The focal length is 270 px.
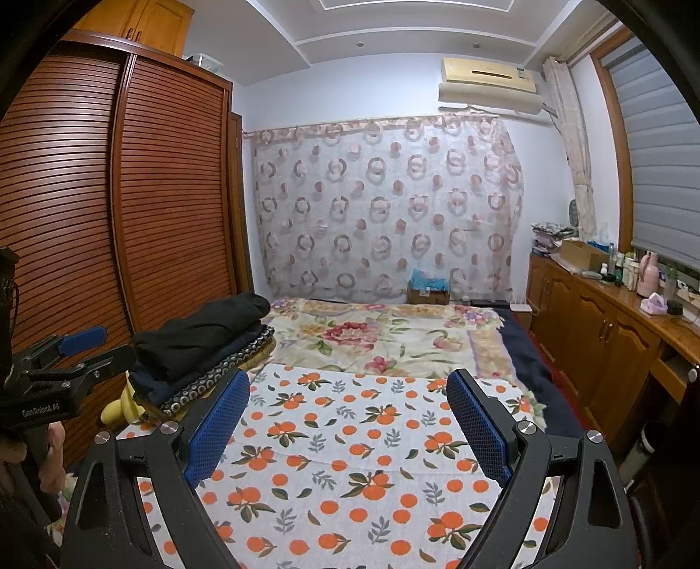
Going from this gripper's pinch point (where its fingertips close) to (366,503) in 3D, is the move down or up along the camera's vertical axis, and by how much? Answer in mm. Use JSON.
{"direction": "down", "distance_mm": 209}

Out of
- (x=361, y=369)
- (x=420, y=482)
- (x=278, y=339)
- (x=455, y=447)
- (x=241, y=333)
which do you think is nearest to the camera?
(x=420, y=482)

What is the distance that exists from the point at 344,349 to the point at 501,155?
180.9 centimetres

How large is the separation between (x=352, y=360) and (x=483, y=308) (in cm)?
83.1

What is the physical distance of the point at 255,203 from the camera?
2.170 m

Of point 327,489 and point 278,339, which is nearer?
point 327,489

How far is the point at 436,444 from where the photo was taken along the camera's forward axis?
0.343 metres

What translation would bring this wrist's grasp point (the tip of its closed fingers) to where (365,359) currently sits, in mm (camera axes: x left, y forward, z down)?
(-59, 898, 193)

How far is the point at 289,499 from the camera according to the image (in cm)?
27.1

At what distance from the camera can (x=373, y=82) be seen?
165.4cm

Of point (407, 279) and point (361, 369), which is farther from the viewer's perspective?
point (407, 279)

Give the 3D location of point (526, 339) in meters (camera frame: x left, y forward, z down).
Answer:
(-0.793, 1.039, 0.183)

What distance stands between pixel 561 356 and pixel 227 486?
183.9cm

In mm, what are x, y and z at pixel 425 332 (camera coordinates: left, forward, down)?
(-341, 1204, 153)

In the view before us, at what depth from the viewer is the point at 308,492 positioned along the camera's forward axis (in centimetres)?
28.1

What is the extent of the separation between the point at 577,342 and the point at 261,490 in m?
1.662

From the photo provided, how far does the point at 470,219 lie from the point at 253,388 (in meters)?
1.900

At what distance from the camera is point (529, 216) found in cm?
172.7

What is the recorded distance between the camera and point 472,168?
172.2 centimetres

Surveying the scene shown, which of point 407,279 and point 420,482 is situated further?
point 407,279

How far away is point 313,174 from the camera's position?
78.84 inches

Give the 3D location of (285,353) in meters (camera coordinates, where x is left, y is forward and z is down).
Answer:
(0.263, 1.089, 0.224)

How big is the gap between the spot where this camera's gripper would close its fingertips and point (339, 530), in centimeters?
24.8

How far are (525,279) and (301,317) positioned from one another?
175.3 cm

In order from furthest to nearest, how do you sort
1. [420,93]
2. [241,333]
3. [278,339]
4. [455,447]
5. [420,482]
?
[420,93] > [278,339] > [241,333] > [455,447] > [420,482]

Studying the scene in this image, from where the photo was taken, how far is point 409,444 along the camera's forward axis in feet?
1.147

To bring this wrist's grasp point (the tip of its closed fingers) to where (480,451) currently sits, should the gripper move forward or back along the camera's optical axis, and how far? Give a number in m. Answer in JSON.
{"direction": "back", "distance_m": 0.044}
